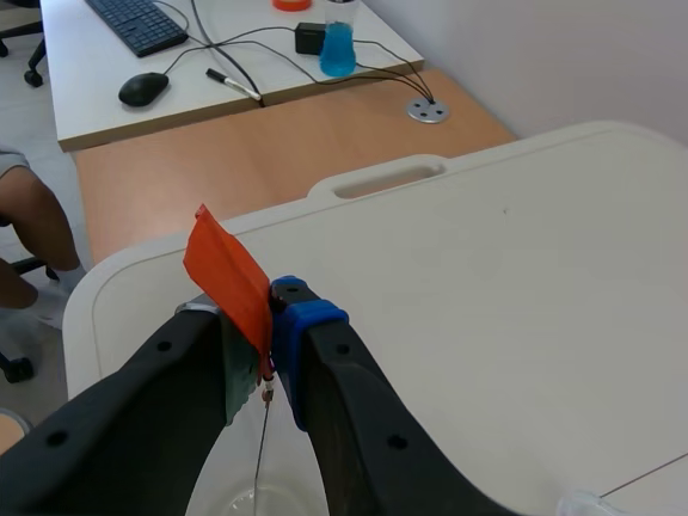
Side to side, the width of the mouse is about 5 centimetres.
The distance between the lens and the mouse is 81 centimetres.
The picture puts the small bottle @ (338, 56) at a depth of 85 centimetres.
